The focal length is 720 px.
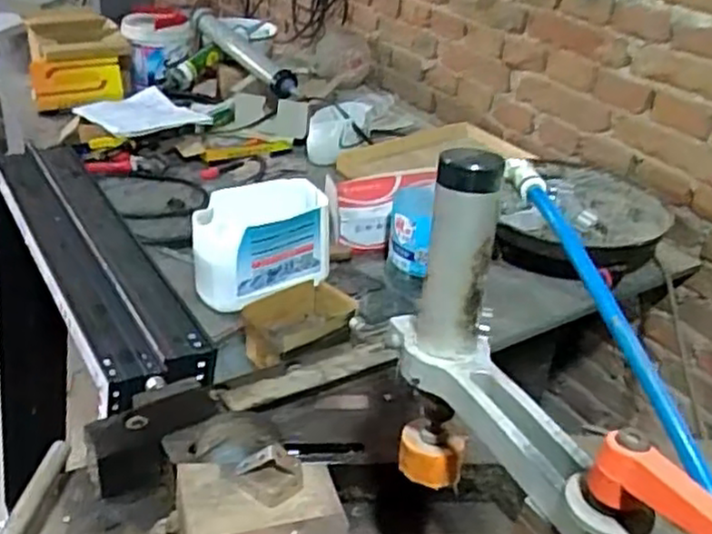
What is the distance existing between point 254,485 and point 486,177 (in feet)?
0.909

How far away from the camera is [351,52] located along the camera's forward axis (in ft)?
6.663

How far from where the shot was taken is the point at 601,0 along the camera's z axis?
1405 mm

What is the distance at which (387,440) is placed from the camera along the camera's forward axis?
24.81 inches

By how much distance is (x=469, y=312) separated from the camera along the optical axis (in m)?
0.420

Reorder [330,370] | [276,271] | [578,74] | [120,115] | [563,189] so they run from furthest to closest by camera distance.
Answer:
[120,115], [578,74], [563,189], [276,271], [330,370]

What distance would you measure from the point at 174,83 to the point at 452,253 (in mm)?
1687

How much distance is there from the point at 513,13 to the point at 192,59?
0.865 m

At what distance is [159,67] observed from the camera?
1.959 meters

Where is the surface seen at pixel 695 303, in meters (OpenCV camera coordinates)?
(0.643, 0.070, 1.368)

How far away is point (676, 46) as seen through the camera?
1298mm

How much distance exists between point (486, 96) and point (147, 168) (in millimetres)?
806

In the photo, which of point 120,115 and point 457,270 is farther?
point 120,115

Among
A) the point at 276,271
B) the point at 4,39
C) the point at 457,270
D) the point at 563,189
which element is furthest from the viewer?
the point at 4,39

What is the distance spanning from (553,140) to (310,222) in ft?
2.357

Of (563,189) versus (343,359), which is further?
(563,189)

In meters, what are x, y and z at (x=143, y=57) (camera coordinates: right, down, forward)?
(-0.562, -0.554, 1.916)

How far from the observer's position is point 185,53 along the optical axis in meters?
1.967

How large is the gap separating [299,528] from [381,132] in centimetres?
149.1

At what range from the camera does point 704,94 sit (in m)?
1.275

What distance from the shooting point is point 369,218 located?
1280 millimetres

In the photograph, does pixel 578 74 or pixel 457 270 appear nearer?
pixel 457 270

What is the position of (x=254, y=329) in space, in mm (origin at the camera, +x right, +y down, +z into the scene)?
(-142, 87, 1015)
